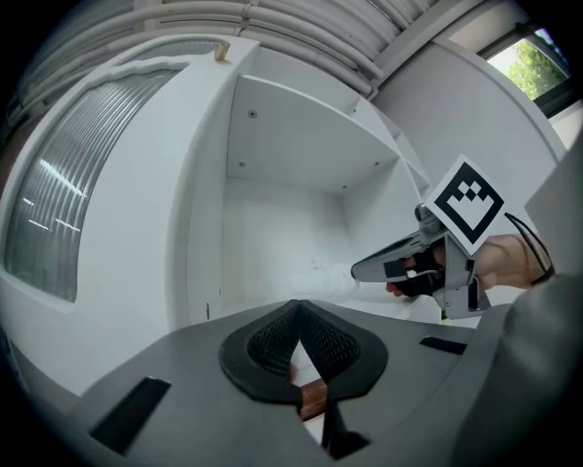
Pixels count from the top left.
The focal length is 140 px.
Input: What's the spatial distance between the spot at pixel <246, 187> and the spot at pixel <309, 290> in centimeters?
Output: 31.5 centimeters
Input: Guess how far the spot at pixel <235, 245> is from the lens. Answer in centimeters.
Output: 29.6 centimeters
Input: Where along the depth axis is the spot at pixel <309, 290>, counting from the camera in centimeters?
Output: 34.1 centimeters
Input: In terms of distance from the camera, does the spot at pixel <299, 192> exceed the spot at pixel <240, 205>?
Output: yes
Input: Is the spot at pixel <180, 187> more in the foreground than the spot at pixel <246, 187>?
Output: yes
Input: Depth reading at the spot at pixel <311, 284> in centimeters?
Output: 35.0 centimeters
